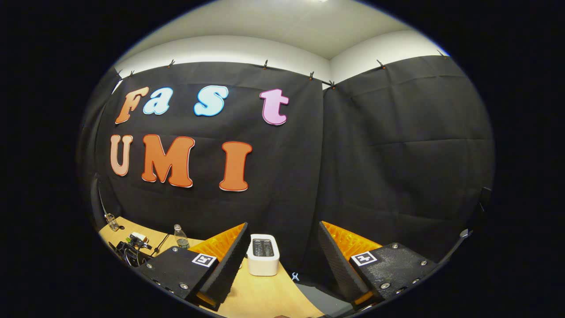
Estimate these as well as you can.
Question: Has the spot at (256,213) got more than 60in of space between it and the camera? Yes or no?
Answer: No.

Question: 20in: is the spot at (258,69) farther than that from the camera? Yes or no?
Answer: Yes.

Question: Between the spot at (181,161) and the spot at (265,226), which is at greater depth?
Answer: spot at (265,226)

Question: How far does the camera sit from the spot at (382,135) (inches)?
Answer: 24.5

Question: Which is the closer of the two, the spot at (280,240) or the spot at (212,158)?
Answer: spot at (212,158)

